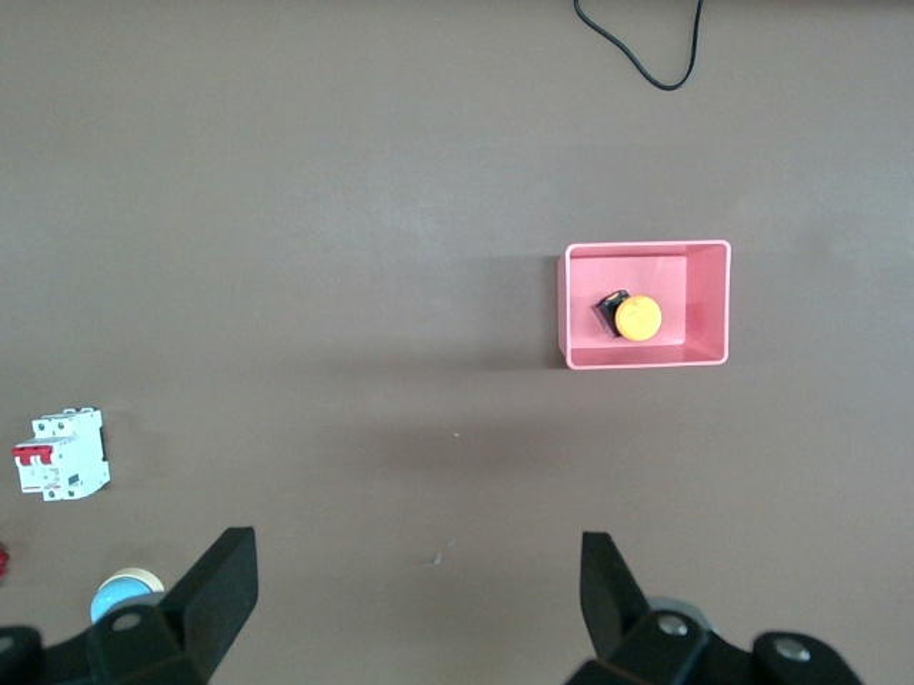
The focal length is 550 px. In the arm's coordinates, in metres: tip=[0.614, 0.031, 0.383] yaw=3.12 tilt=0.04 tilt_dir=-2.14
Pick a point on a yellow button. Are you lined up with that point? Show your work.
Yellow button: pixel (639, 317)
Going straight down, the gripper lands at: (438, 373)
Error right in the image ≈ 0.172 m
Error up in the image ≈ 0.057 m
Image right, in the arm's axes = (cos(yaw), sin(yaw)) = (cos(3.12), sin(3.12)) = (-1.000, 0.022)
Image up, in the arm's axes = (-sin(yaw), cos(yaw)) = (-0.022, -1.000)
Move = error right · image right + error up · image up = 0.172 · (-1.000, 0.022) + 0.057 · (-0.022, -1.000) = (-0.173, -0.053) m
Target = tip + move = (0.614, 0.031) + (-0.173, -0.053) = (0.441, -0.022) m
Distance to move = √((-0.173)² + (-0.053)²) = 0.181 m
Lined up (within 0.02 m)? 0.181 ≥ 0.02, so no
